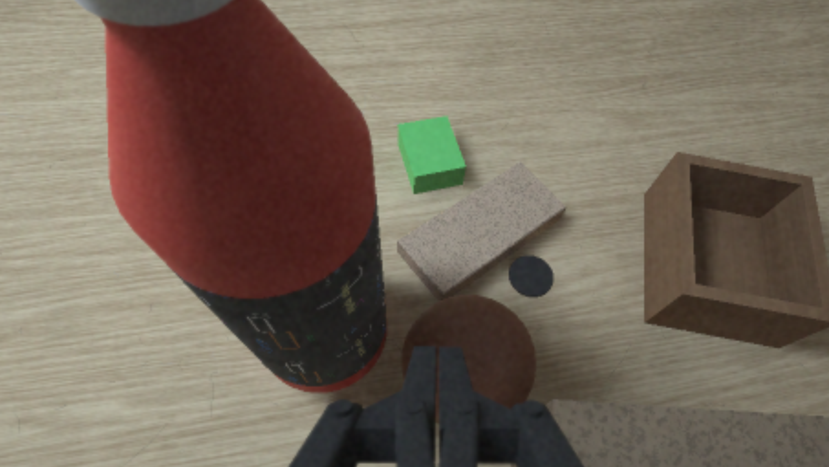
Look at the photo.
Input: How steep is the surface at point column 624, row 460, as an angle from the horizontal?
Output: 0°.
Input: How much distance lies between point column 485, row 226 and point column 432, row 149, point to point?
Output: 57 millimetres.
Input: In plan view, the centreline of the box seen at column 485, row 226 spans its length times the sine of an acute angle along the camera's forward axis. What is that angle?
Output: 37°.
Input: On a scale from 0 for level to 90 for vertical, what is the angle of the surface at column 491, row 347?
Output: 12°.
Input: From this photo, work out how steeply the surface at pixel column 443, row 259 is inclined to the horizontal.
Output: 0°.
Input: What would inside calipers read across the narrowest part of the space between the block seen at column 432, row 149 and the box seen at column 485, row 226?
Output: 14 millimetres.
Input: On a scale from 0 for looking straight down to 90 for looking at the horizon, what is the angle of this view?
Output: 30°.
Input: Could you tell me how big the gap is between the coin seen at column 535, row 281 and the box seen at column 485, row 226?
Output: 4 millimetres.
